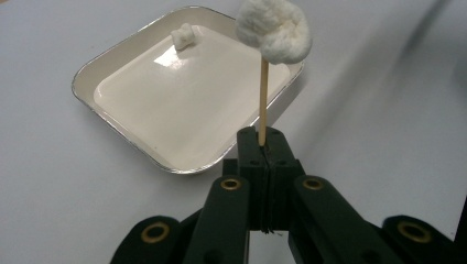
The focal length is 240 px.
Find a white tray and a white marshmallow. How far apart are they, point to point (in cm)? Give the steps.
White tray: pixel (174, 97), depth ≈ 20.0 cm
White marshmallow: pixel (182, 35), depth ≈ 22.6 cm
Offset across the image ≈ 6.2 cm
Depth offset = 22.6 − 20.0 = 2.6 cm
Straight-line distance = √(offset across the image² + depth offset²) = √(6.2² + 2.6²) = 6.7 cm
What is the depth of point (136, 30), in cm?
25.9
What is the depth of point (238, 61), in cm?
22.2
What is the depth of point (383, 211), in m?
0.144
